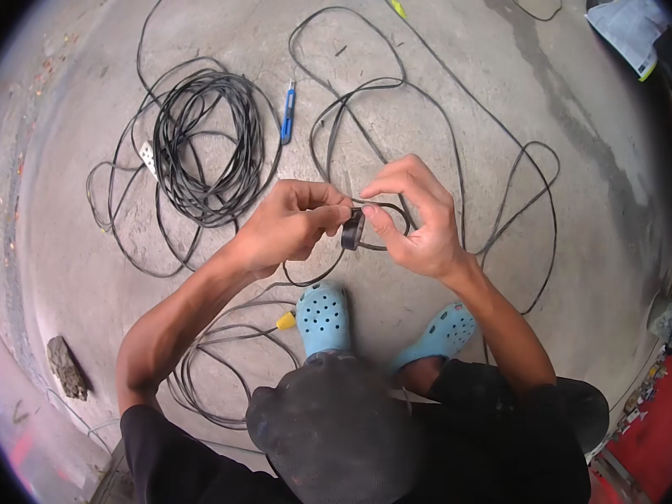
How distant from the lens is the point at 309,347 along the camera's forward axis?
537mm

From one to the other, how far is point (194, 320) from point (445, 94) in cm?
64.0

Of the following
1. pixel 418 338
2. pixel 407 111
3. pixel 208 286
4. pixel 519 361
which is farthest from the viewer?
pixel 418 338

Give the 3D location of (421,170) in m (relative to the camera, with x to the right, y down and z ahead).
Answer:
(0.080, -0.078, 0.227)

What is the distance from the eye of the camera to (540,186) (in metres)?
0.51

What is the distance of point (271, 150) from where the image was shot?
19.70 inches

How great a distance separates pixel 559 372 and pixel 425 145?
0.96 metres

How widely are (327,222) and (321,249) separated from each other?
0.31 metres

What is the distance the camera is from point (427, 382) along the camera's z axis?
0.47 metres

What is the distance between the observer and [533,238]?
1.799 feet

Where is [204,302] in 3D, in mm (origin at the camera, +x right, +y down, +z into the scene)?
(-133, 50, 233)

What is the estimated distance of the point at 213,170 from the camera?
1.654ft

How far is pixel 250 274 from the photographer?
23.9 cm

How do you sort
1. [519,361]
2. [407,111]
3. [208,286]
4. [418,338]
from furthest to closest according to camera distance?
[418,338] → [407,111] → [519,361] → [208,286]

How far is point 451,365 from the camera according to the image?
466 millimetres

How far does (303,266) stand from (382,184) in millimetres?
363

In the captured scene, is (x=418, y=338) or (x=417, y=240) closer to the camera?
(x=417, y=240)

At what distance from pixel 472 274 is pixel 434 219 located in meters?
0.10

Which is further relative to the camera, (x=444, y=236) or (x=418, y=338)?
(x=418, y=338)

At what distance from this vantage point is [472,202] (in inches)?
20.92

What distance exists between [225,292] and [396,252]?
0.573ft

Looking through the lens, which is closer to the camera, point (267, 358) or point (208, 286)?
point (208, 286)

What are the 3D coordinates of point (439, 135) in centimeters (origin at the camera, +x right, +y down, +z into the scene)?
(22.7, -26.0, 50.0)
